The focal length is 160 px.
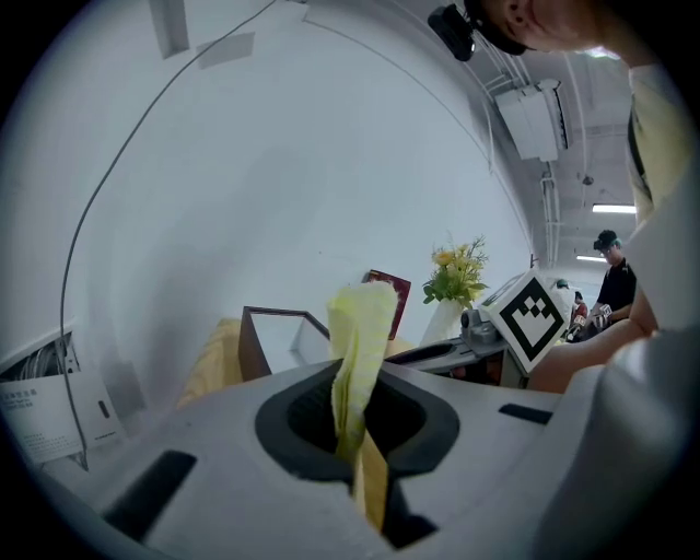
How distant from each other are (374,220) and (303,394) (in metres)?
0.540

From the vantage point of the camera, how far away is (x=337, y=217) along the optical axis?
472mm

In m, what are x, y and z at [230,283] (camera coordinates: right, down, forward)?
(-0.299, 0.012, 0.363)

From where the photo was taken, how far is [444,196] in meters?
0.698

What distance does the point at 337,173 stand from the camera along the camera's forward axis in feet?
1.490

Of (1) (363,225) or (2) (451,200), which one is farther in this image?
(2) (451,200)

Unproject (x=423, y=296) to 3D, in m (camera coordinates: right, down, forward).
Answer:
(0.328, 0.079, 0.688)

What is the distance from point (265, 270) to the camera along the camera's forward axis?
0.401 m

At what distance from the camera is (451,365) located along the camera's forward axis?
126mm

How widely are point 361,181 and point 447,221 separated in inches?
19.86

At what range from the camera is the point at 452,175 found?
72.4 centimetres

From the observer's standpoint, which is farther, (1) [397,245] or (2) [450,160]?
(2) [450,160]

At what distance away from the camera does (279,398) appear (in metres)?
0.056

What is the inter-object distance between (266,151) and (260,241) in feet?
0.829

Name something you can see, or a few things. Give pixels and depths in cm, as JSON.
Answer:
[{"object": "cloth", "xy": [358, 327], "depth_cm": 8.7}]

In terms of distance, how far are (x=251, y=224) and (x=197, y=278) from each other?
0.192 metres

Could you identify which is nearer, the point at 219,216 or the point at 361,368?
the point at 361,368

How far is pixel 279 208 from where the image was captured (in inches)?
15.64
